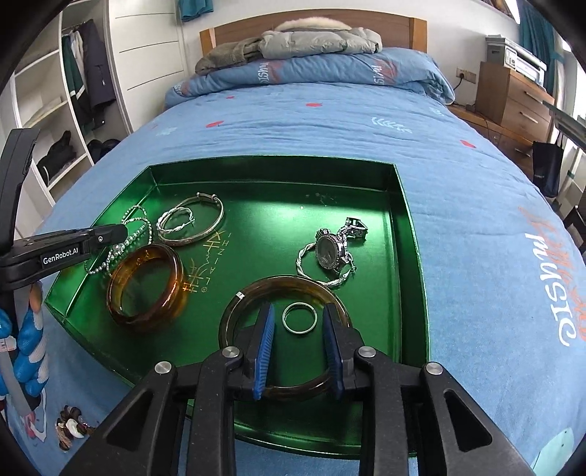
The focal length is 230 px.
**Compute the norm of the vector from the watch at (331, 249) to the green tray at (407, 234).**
54mm

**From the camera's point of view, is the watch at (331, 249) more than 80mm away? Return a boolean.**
true

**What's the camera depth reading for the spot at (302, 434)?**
86mm

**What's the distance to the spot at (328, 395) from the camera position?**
101mm

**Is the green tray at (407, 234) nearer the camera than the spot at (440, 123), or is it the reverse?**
the green tray at (407, 234)

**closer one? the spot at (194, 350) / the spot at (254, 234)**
the spot at (194, 350)

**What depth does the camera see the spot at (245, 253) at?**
170mm

